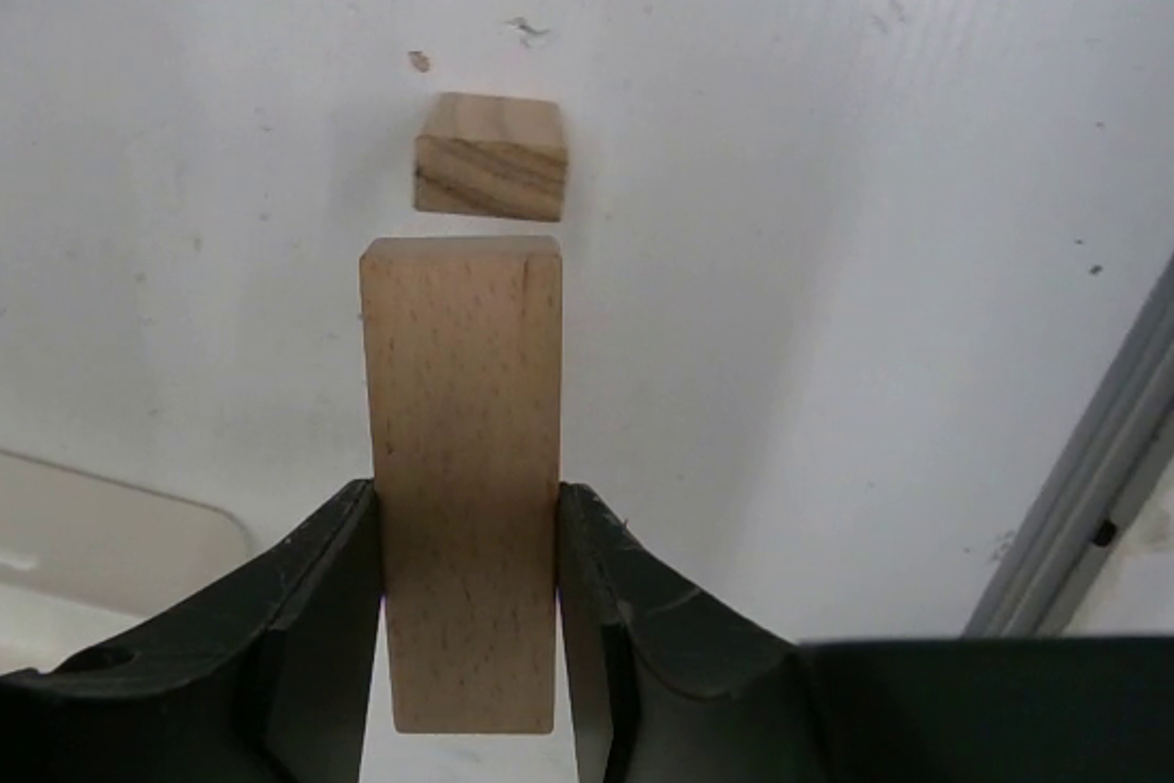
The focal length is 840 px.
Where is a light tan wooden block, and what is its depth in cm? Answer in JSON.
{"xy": [462, 311], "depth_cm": 12.5}
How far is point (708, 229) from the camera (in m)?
0.224
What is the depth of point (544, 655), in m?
0.148
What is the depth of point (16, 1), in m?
0.201
